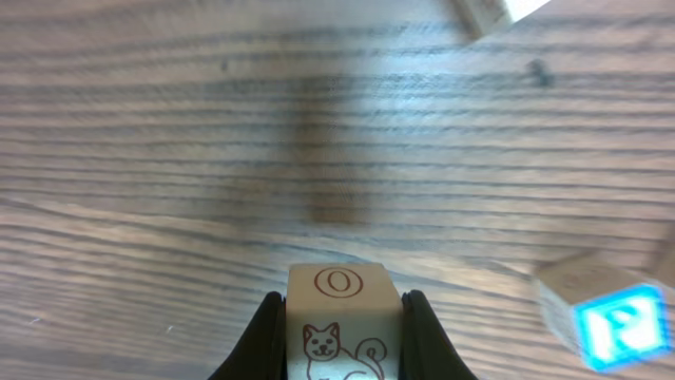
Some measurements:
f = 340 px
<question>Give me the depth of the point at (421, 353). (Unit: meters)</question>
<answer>about 0.06 meters</answer>
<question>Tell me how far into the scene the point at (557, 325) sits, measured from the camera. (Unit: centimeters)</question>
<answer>about 15 centimeters</answer>
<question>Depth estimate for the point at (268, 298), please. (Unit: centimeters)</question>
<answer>about 9 centimeters</answer>
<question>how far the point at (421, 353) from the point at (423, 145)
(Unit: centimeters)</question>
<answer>about 9 centimeters</answer>
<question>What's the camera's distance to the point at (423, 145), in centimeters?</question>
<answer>about 14 centimeters</answer>
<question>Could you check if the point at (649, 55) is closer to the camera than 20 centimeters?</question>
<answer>yes</answer>
